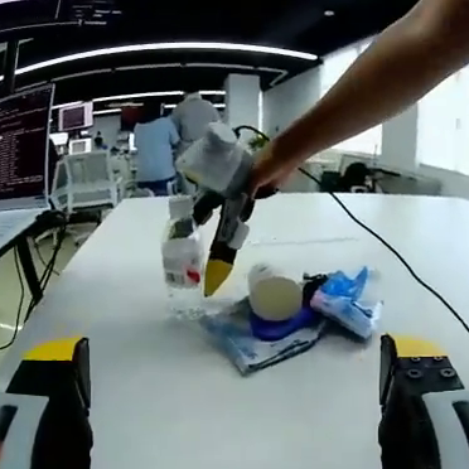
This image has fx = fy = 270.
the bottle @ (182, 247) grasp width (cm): 5.4
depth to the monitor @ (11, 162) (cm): 39.4
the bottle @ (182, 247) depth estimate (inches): 13.5
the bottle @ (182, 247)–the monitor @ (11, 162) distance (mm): 407
